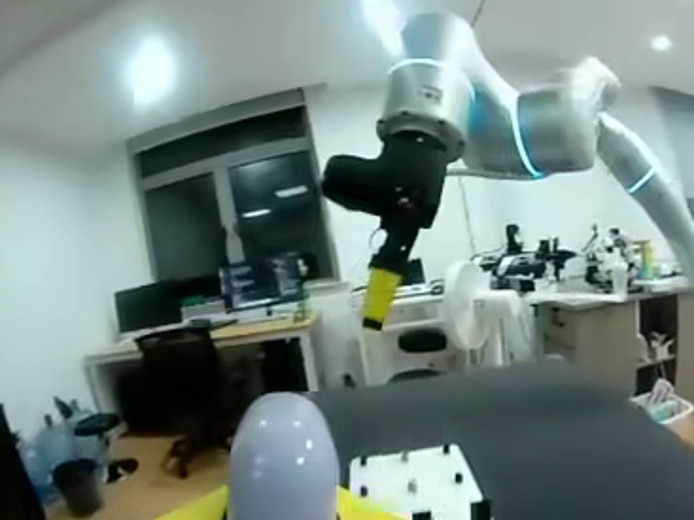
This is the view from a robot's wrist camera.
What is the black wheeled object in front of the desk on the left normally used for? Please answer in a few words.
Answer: Sitting at a desk
is the camera less than 20 feet away from the surface at column 494, row 67
Answer: Yes.
Seen from the camera, which is farther off, the surface at column 422, row 354 or the spot at column 286, row 492?
Answer: surface at column 422, row 354
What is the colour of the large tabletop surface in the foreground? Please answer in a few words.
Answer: Dark grey
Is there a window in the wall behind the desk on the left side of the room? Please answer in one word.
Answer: Yes
Give me the depth of the surface at column 222, row 208. I need it in feet. Leave out the unit.
Answer: 10.7
